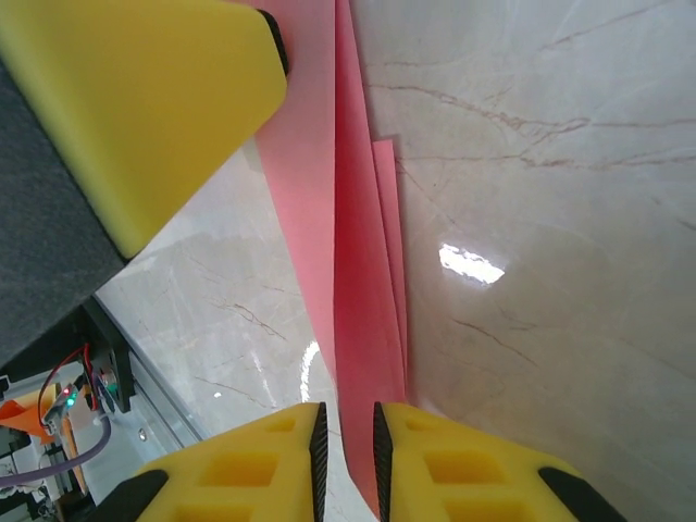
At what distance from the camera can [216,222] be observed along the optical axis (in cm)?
15.9

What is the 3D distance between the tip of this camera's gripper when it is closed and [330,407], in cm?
4.2

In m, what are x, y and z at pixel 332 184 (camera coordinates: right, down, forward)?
(-0.003, -0.019, 0.104)

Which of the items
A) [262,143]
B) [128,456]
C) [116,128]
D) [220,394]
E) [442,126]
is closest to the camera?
[116,128]

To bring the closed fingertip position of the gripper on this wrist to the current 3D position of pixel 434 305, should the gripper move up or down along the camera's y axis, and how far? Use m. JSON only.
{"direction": "up", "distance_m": 0.026}

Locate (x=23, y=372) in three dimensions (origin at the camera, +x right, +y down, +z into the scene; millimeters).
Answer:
(-252, 87, 334)

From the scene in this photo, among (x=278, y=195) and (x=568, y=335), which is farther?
(x=278, y=195)

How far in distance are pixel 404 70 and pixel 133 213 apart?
5.8 centimetres

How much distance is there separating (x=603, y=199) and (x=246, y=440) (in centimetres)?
6.9

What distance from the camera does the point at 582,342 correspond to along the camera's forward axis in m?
0.072

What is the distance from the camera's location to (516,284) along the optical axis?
7.8 centimetres

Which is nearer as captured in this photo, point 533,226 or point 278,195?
point 533,226

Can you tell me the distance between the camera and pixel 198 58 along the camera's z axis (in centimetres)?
6.1

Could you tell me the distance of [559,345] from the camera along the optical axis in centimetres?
7.5

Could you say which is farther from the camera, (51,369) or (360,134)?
(51,369)

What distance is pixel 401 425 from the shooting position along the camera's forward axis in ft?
0.252

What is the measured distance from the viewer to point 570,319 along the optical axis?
0.237 feet

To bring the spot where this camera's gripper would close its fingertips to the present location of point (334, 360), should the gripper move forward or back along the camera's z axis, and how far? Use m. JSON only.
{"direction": "forward", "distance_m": 0.032}

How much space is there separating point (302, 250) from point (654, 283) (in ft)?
0.269

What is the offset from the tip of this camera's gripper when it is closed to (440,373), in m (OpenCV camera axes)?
(0.021, -0.010, 0.003)

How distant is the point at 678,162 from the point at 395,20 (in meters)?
0.055

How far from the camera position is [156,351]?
10.15 inches

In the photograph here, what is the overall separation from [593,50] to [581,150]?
14 mm

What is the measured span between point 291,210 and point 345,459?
78 mm

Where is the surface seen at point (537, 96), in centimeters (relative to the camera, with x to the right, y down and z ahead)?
(3.1, -2.6, 6.7)

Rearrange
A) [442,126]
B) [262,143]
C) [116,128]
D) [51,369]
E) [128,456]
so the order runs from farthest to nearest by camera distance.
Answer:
[128,456], [51,369], [262,143], [442,126], [116,128]

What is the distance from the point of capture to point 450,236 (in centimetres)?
8.6
